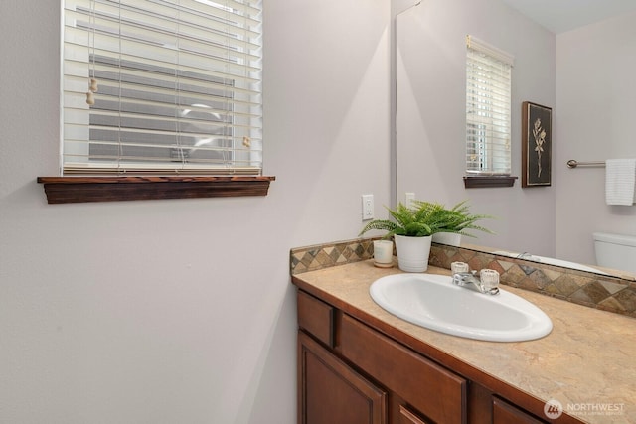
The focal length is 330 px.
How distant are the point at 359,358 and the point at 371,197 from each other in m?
0.78

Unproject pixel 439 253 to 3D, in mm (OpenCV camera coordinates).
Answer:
(537, 184, 1475)

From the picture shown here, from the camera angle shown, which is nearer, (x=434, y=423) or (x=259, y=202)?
(x=434, y=423)

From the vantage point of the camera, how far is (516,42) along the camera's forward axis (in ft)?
3.91

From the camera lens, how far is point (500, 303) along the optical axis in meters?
1.02

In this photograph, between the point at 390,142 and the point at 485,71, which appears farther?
the point at 390,142

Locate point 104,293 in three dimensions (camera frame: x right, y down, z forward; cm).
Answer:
(-64, 24, 100)

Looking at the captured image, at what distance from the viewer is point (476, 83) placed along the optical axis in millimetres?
1339

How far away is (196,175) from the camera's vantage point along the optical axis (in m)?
1.14

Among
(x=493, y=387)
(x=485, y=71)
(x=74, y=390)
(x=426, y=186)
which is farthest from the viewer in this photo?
(x=426, y=186)

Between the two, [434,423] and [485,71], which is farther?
[485,71]

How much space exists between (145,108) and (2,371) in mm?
825

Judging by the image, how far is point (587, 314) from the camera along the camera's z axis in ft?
3.08

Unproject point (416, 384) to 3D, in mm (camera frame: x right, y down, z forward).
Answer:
(245, 429, 829)

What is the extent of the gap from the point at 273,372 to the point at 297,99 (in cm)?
109

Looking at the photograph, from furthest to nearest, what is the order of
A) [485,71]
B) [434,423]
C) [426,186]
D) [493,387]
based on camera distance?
[426,186] → [485,71] → [434,423] → [493,387]

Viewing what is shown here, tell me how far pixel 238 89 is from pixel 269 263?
2.16 ft

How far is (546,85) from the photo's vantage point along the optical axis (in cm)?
110

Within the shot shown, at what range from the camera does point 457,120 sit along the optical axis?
144cm

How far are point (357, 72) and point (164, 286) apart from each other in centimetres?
118

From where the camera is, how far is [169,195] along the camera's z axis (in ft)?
3.53

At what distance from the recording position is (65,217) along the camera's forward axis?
3.08ft

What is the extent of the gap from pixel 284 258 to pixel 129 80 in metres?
0.81
